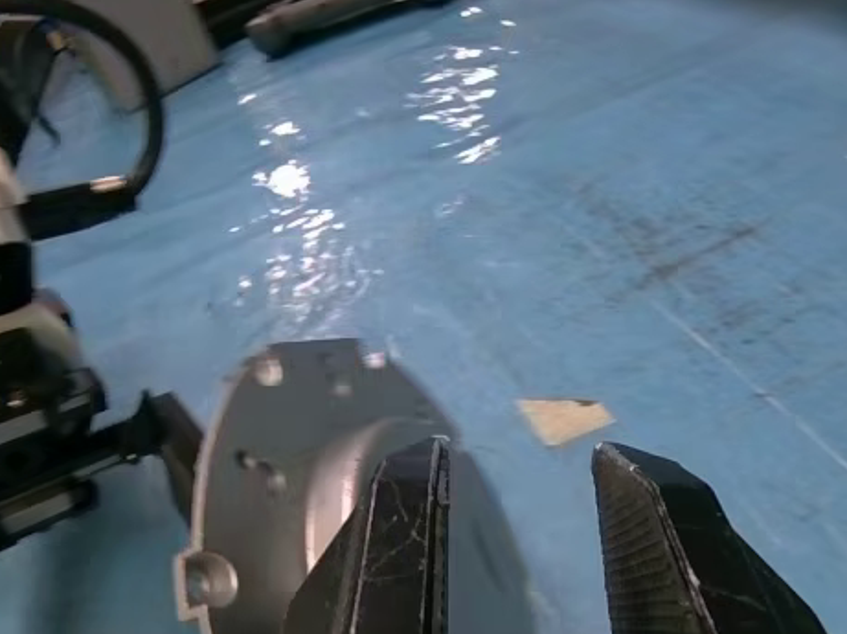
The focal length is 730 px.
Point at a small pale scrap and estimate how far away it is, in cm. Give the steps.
Location: (559, 421)
Edges: (530, 422), (610, 422)
Span in pixels = 610 - 530 = 80 px
Actual span: about 2.8 cm
Distance from the camera = focal length * actual span / span in pixels = 730 * 2.8 / 80 = 25.5 cm
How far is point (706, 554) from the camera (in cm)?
7.2
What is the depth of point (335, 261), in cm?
37.1
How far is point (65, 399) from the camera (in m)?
0.20
